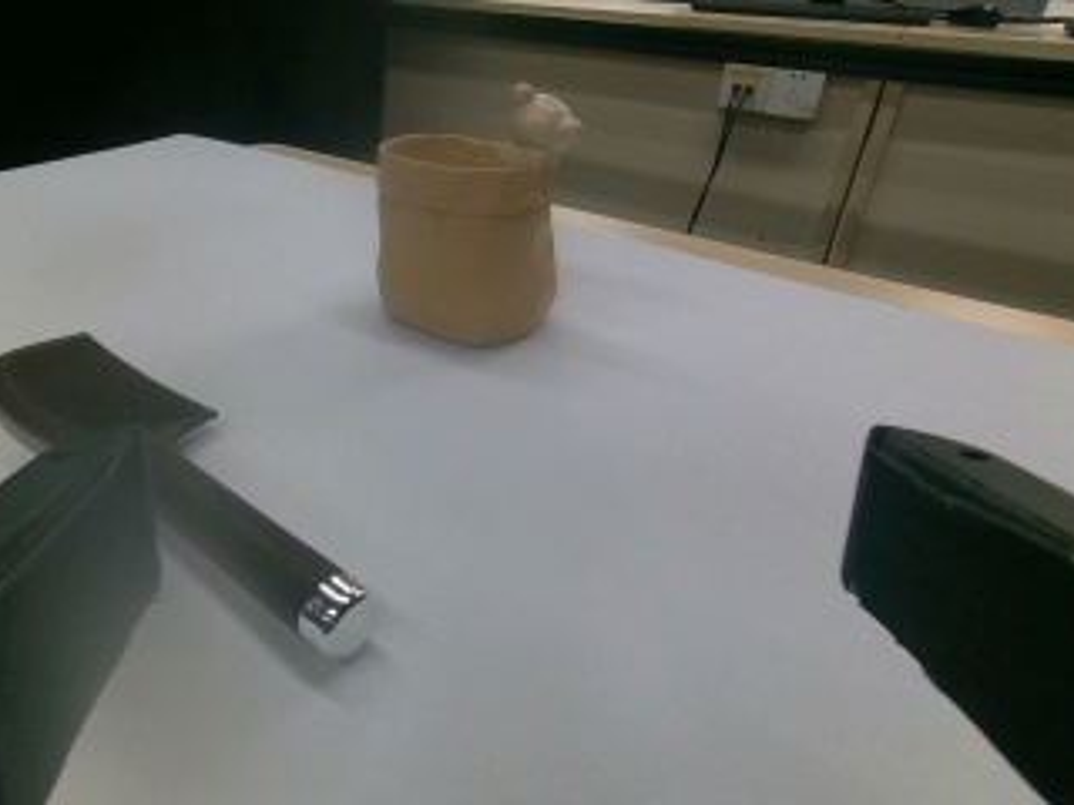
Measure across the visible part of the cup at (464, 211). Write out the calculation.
Actual size ≈ 7.5 cm
Edge pixels: (377, 199), (547, 223)
Size in the image = √((547 - 377)² + (223 - 199)²) = 172 px
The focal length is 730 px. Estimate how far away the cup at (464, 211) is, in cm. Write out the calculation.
Distance from the camera = focal length · actual size / size in the image = 730 · 7.5 / 172 = 31.8 cm
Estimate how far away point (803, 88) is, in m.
1.264
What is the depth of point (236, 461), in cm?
25.1
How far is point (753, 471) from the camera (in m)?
0.253
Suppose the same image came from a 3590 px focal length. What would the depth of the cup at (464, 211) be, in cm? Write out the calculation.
Distance from the camera = focal length · actual size / size in the image = 3590 · 7.5 / 172 = 156.5 cm
